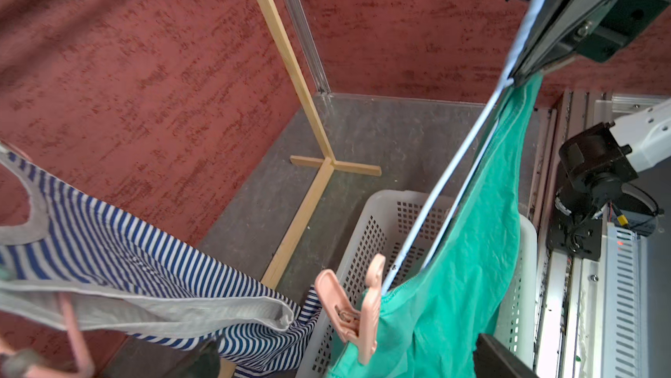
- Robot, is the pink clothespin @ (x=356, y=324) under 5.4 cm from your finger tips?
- yes
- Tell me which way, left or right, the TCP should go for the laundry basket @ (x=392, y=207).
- right
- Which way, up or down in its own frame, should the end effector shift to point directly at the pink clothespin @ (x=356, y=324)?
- down
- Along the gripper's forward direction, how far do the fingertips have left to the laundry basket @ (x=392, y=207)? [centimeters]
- 37.1 cm
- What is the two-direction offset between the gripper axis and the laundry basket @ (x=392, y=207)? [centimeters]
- right by 8.5 cm, down by 14.5 cm
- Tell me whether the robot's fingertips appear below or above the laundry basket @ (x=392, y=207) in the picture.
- below
